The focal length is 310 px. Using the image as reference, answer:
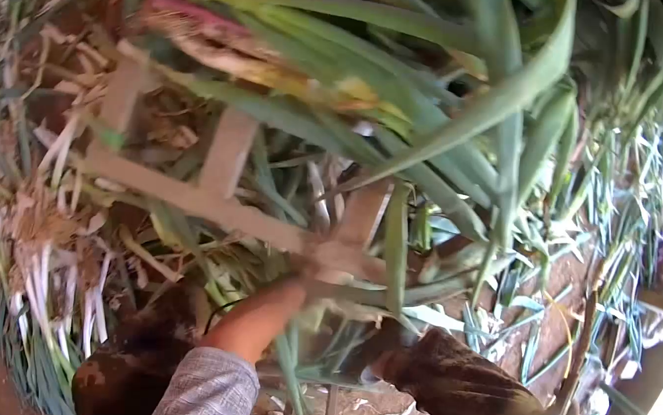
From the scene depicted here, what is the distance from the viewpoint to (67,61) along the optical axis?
51.6 centimetres

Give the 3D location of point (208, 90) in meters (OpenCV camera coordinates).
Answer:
(-0.138, -0.134, 0.307)

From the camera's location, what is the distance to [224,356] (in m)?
0.271

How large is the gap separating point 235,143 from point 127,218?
51.8 centimetres

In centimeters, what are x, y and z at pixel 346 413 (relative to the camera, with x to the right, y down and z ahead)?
(5.7, 59.7, 73.7)

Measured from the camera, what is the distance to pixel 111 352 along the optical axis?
25.5 cm

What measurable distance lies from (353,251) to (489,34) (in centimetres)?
26.5

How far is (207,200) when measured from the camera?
0.322 metres

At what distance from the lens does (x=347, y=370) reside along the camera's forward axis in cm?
68.0

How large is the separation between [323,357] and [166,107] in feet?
2.289

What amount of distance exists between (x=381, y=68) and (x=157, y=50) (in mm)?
278

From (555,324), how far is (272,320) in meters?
0.966

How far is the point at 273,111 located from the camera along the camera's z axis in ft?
1.011

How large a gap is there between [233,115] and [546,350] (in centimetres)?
114.8

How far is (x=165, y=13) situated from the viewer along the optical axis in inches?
9.91

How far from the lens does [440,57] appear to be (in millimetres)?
240

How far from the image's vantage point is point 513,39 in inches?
6.03

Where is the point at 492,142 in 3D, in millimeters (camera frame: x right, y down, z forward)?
(132, -52, 219)
